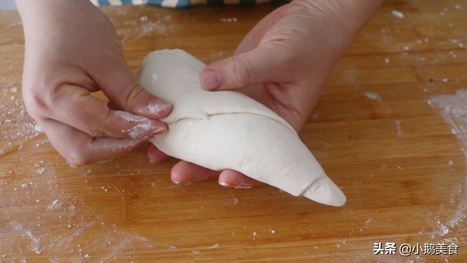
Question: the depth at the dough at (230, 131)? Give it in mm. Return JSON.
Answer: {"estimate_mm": 378}

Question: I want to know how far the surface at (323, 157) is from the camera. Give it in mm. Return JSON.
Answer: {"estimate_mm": 438}

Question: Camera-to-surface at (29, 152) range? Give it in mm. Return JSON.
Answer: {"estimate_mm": 436}

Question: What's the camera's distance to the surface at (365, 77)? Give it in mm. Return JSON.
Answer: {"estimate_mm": 503}

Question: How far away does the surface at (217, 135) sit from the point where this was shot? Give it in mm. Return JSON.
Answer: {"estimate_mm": 380}

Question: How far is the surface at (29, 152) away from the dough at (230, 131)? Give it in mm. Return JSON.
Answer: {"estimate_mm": 170}

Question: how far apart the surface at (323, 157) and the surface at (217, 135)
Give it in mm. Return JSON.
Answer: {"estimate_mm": 103}

